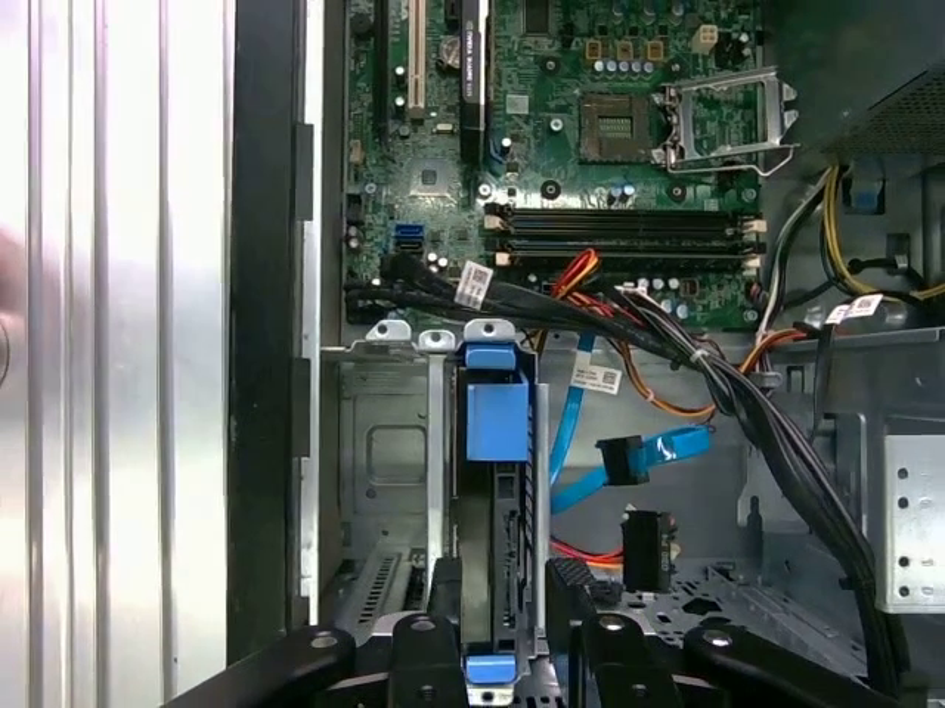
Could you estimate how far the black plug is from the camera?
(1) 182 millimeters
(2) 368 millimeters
1
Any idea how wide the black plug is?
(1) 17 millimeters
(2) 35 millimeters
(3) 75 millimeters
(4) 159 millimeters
1
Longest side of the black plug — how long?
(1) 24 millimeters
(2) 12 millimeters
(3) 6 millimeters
1
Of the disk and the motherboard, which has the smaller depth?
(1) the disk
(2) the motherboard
1
